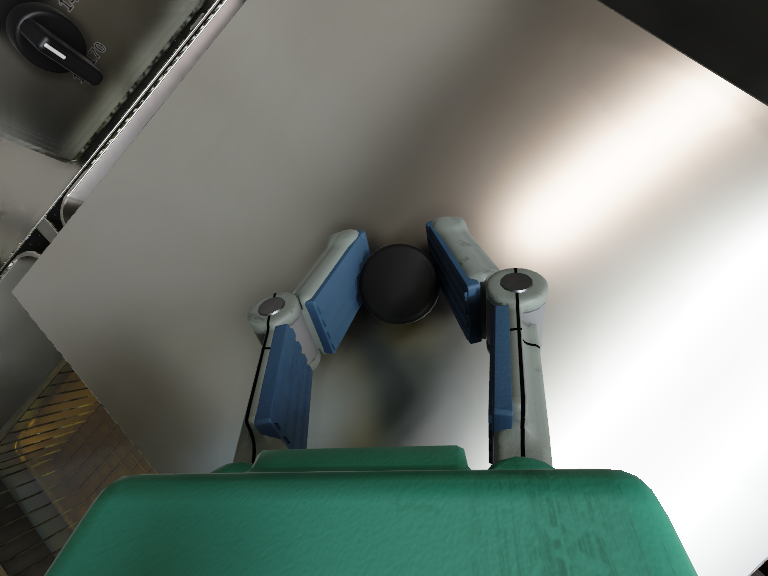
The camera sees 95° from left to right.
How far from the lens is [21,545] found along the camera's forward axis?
33.1cm

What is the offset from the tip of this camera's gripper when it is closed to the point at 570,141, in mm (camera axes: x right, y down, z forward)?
(67, -49, 10)

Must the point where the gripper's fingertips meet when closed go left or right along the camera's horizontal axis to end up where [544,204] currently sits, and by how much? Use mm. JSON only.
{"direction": "right", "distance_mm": 57}

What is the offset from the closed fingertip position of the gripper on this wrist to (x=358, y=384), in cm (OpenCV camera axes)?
(-1.6, 4.8, 1.7)

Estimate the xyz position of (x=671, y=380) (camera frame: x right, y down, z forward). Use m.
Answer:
(0.102, 0.033, 0.124)

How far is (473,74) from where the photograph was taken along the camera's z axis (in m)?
0.145

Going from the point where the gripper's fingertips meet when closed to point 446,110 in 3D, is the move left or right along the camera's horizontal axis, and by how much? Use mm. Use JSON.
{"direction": "right", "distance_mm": 21}

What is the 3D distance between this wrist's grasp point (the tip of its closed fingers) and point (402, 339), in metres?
0.033

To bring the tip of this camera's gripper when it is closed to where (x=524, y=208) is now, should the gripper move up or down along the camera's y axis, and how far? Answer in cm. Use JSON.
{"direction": "up", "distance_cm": 2.3}

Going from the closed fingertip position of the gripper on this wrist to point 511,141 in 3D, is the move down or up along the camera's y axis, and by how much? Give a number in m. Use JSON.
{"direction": "up", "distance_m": 0.050}

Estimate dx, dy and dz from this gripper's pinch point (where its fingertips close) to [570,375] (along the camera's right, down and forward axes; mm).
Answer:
(64, 41, 3)

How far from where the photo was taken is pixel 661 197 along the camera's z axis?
0.424ft

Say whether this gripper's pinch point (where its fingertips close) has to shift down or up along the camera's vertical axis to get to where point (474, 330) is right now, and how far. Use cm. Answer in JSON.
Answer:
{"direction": "down", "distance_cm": 2.1}

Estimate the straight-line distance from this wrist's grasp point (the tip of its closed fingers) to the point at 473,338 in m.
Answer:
0.039

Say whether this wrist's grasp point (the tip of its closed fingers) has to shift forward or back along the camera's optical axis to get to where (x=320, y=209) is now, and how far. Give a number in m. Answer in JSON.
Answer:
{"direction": "forward", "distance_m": 0.026}

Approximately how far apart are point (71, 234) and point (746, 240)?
0.287m

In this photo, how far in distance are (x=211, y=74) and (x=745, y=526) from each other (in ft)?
0.907

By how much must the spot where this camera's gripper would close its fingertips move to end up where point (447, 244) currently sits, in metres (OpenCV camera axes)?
(0.015, -0.005, -0.016)

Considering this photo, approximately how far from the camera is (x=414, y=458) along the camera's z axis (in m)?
0.049

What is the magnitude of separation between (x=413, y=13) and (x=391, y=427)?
6.88 inches
